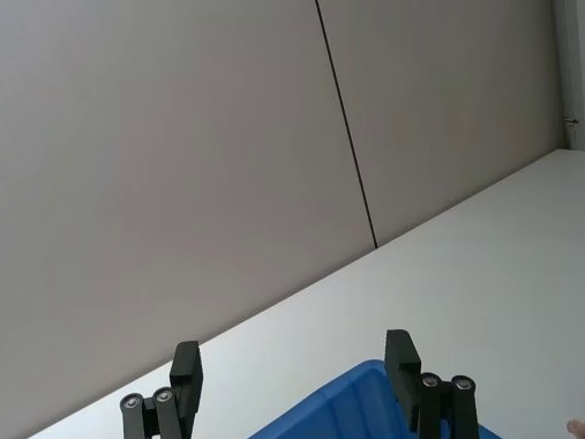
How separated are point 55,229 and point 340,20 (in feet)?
1.388

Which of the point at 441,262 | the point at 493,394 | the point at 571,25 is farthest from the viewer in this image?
the point at 571,25

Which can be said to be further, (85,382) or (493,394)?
(85,382)

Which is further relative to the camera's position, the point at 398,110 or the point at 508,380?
the point at 398,110

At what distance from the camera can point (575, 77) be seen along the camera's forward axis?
782 mm

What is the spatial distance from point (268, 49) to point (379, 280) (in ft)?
1.035

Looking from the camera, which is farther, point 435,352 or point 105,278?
point 105,278

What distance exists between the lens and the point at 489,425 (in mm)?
354

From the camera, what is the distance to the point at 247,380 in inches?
18.39

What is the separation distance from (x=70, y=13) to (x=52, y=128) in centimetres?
11.4

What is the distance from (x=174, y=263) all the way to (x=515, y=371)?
355 mm

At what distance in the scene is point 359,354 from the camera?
46.4cm

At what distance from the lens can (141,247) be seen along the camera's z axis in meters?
0.499

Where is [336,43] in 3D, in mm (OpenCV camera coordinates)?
(56, -227, 579)

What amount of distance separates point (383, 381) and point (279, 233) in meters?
0.281

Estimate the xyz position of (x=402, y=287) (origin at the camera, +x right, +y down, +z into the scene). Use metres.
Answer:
(0.131, 0.080, 0.558)

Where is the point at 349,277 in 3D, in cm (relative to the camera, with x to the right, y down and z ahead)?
(7.4, 7.6, 60.9)

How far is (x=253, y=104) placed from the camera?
0.536 meters

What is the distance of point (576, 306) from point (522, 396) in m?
0.133

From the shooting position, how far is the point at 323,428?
12.69 inches

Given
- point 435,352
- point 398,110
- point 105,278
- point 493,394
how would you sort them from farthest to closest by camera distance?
1. point 398,110
2. point 105,278
3. point 435,352
4. point 493,394

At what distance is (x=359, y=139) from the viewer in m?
0.625

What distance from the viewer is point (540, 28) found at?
2.530 ft
